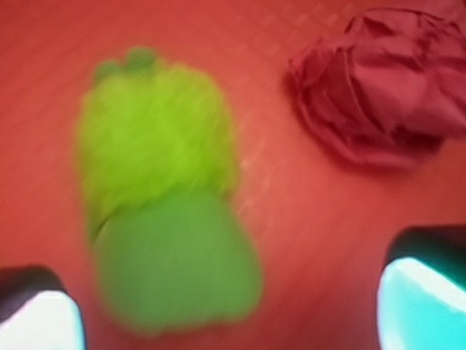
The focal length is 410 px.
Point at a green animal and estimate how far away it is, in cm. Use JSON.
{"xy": [161, 188], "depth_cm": 8.9}
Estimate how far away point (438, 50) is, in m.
0.102
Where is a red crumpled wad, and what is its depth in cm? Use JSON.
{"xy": [394, 85], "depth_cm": 10.1}
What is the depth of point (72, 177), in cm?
11.6
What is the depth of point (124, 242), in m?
0.086
